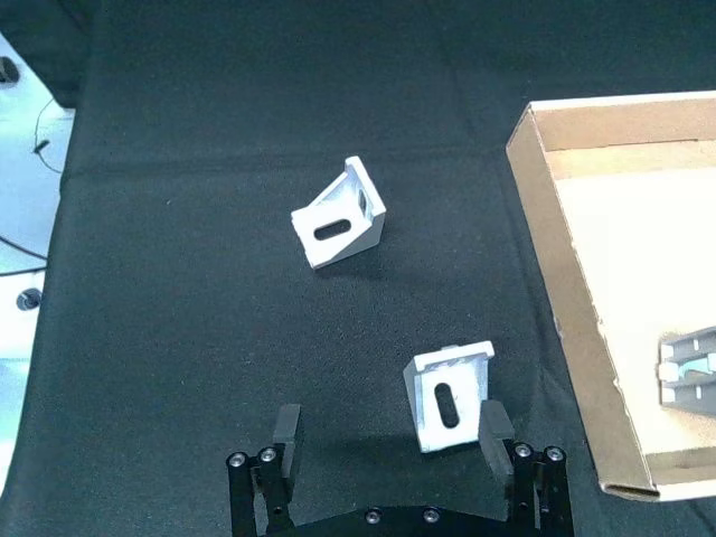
depth of pixel (165, 67)
In m, please.
Answer: ~0.290 m
Which is closer to where the photo was taken from, pixel (651, 275) or pixel (436, 356)?
Answer: Pixel (436, 356)
What's the straight distance from pixel (651, 275) over to pixel (509, 340)? In m, please.
Answer: ~0.097 m
distance from pixel (379, 481) to pixel (79, 276)? In m, please.
Answer: ~0.189 m
Pixel (379, 481) — depth? In m, please.
Answer: ~0.206 m
